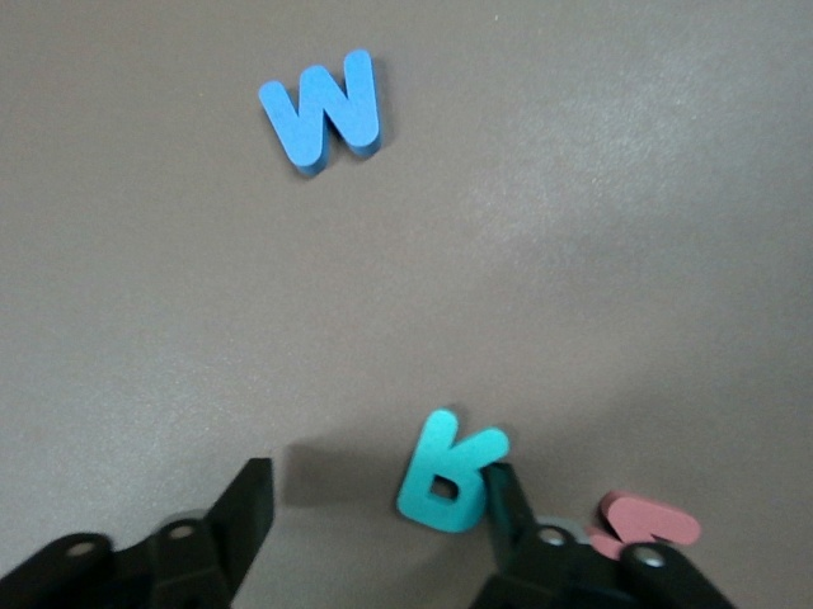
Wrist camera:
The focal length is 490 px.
Relative to the gripper, how far over to the left or right is the teal letter at column 447, row 472 (millimeters)?
Answer:
It comes to 21 millimetres to the right.
